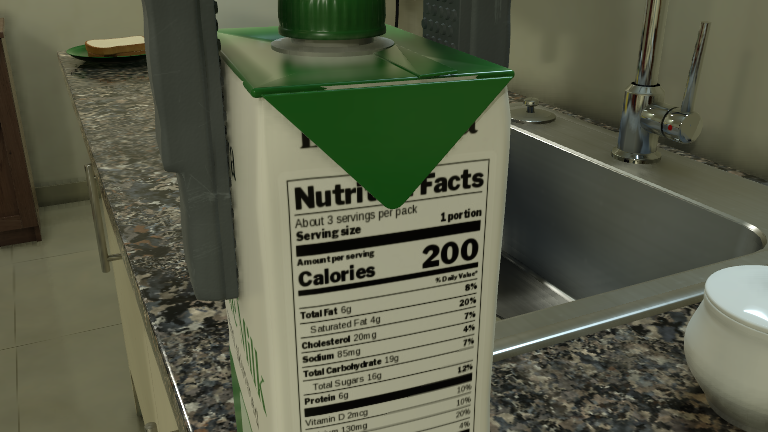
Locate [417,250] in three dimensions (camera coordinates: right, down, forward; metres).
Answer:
(0.008, 0.008, 0.162)

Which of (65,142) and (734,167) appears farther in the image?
(65,142)

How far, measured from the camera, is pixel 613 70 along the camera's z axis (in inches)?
36.28

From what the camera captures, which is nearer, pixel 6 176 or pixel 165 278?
pixel 165 278

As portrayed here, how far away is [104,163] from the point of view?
2.621 ft

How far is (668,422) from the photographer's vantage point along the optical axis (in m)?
0.39

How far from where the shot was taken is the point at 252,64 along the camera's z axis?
0.16 meters

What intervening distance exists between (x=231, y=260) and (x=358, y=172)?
0.05m

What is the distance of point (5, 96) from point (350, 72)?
2780 mm

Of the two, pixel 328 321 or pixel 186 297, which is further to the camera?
pixel 186 297

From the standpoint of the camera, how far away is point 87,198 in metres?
3.21

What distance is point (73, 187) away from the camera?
10.383ft

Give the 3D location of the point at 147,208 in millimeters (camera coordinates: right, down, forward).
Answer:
(-221, -7, 675)

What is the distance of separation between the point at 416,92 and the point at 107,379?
202.5 cm

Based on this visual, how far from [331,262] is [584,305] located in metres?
0.38

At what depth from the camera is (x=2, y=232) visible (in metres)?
2.74

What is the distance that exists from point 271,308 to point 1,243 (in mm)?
2969

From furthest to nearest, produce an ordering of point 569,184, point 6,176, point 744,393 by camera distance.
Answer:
point 6,176, point 569,184, point 744,393

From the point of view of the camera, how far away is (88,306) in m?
2.33

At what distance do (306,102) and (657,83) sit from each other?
2.385ft

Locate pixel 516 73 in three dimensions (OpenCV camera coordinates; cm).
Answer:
(20.4, -21.9, 111.0)

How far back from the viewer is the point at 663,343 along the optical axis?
0.46 meters

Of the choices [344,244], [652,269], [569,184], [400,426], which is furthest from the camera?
[569,184]
